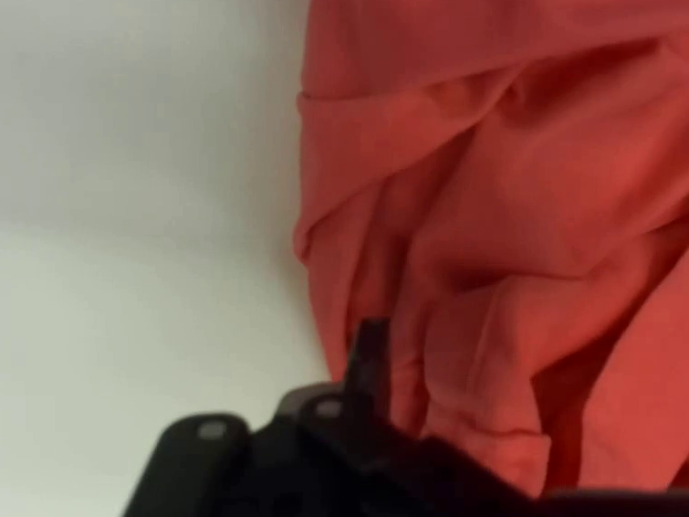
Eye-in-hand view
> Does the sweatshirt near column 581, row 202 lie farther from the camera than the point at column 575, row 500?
Yes
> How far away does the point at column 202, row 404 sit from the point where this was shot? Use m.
0.240 m
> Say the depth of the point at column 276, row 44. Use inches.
9.0 in
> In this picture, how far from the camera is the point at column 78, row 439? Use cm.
23.5 cm
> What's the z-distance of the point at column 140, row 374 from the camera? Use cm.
23.5 cm
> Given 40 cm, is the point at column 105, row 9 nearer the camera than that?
Yes
